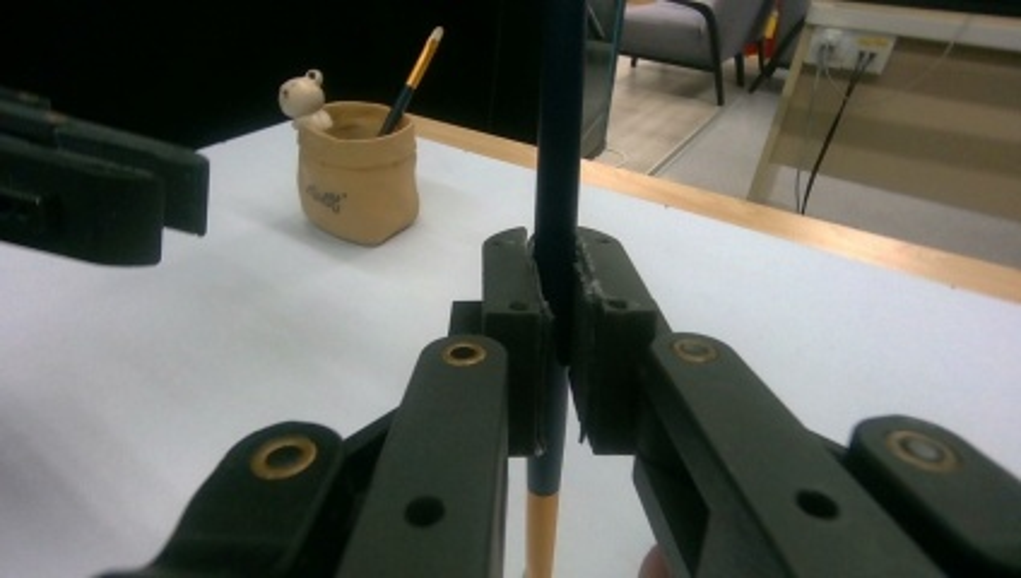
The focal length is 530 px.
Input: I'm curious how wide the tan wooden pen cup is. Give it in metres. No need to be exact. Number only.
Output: 0.08
